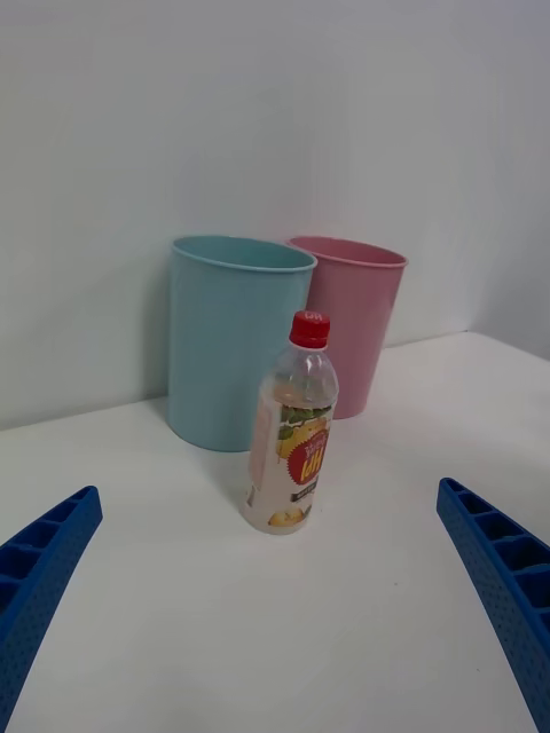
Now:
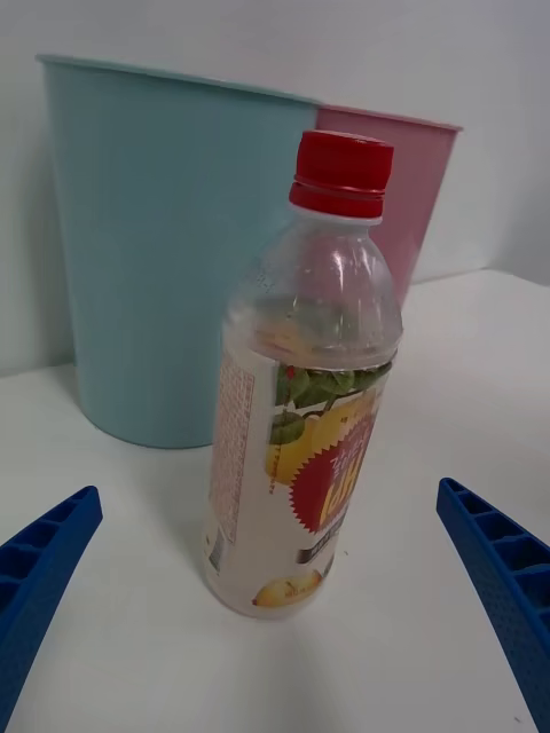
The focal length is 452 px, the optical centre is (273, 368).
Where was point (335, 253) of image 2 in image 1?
[307, 359]
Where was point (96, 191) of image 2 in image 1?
[197, 312]
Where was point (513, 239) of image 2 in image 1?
[491, 307]
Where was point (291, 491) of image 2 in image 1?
[287, 462]
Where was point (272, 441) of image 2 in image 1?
[279, 438]
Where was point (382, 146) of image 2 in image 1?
[324, 322]
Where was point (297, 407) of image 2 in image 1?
[289, 423]
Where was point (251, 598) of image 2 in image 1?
[267, 520]
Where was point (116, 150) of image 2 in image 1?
[209, 295]
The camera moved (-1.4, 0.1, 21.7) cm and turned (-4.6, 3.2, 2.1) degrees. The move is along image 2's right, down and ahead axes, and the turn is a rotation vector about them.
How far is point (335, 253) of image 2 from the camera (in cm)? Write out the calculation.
Match in image 1: (307, 359)
Lens distortion: small
Without the rotation = (307, 359) rotated by (4.6, -3.2, -2.1) degrees = (281, 322)
Parallax in y = 322 − 253 = 69 px
Pixels from centre = 322 − 368 = -46 px
Depth = (focal length × move down − pixels from centre × move ahead) ÷ parallax = (452 × 0.1 − (-46) × 21.7) ÷ 69 = (45.2 − (-998.2)) ÷ 69 = 1043.4 ÷ 69 = 15.1 cm
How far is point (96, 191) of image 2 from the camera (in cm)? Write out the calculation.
Match in image 1: (197, 312)
Lens distortion: small
Without the rotation = (197, 312) rotated by (4.6, -3.2, -2.1) degrees = (167, 277)
Parallax in y = 277 − 191 = 86 px
Pixels from centre = 277 − 368 = -91 px
Depth = (focal length × move down − pixels from centre × move ahead) ÷ parallax = (452 × 0.1 − (-91) × 21.7) ÷ 86 = (45.2 − (-1974.7)) ÷ 86 = 2019.9 ÷ 86 = 23.5 cm
